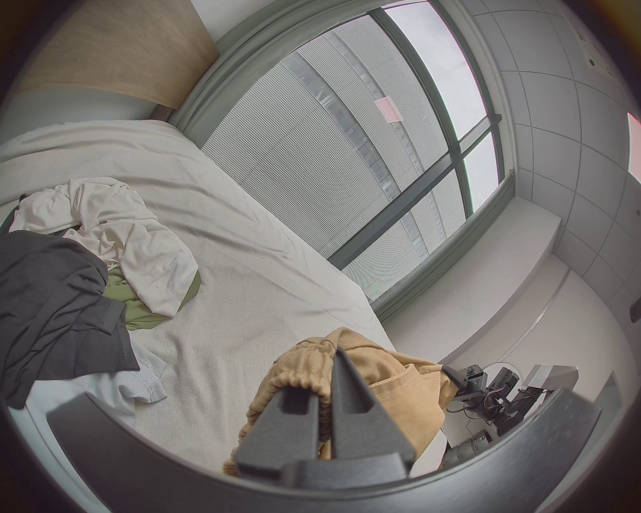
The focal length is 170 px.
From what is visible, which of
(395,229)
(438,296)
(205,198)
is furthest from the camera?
(438,296)

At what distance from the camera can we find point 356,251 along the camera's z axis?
1472mm

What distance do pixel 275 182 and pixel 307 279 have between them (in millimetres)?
734

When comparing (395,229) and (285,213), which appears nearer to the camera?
(285,213)

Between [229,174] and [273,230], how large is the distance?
547mm

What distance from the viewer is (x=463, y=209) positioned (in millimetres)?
1577

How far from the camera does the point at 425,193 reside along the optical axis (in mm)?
1318

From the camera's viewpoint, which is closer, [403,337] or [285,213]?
[285,213]

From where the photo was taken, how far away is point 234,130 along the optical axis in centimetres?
84.5

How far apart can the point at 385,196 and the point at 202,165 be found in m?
1.350

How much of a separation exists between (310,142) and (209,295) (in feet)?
3.654

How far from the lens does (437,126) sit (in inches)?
44.12

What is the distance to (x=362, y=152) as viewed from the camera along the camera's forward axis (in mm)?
1145

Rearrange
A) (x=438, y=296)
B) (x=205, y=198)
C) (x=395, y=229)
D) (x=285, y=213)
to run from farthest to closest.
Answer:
(x=438, y=296), (x=395, y=229), (x=285, y=213), (x=205, y=198)

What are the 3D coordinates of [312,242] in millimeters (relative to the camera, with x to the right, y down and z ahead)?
(-60, -121, 1437)

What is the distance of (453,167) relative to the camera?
1239mm

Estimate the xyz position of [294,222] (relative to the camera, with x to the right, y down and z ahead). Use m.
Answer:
(-0.192, -0.260, 1.294)

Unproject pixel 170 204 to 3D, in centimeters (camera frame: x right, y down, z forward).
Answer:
(-38.5, -13.4, 34.6)

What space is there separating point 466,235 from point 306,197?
1806mm

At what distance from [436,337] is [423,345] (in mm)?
161

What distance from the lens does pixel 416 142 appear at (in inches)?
46.44

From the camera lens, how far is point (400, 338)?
68.82 inches

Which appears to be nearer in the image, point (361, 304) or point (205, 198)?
point (205, 198)
